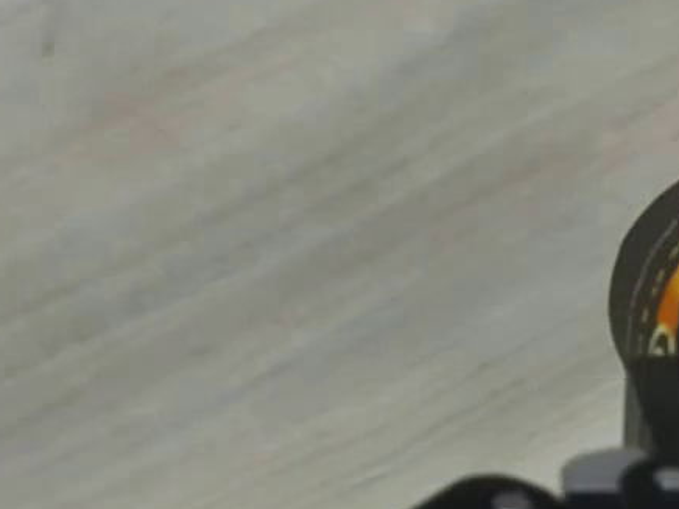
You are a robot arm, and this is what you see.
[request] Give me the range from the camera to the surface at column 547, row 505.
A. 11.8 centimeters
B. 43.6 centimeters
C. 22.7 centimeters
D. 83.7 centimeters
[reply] A
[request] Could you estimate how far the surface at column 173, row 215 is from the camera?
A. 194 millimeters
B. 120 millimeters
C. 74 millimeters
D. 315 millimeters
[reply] D
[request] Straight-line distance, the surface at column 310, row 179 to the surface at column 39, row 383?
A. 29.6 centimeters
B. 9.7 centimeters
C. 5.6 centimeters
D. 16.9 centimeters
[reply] B
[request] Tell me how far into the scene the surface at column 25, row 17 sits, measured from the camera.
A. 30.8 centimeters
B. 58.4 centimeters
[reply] A
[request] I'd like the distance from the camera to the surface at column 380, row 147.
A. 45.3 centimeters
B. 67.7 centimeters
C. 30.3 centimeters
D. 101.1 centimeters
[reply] C
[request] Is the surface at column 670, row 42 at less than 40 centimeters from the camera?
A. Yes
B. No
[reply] A
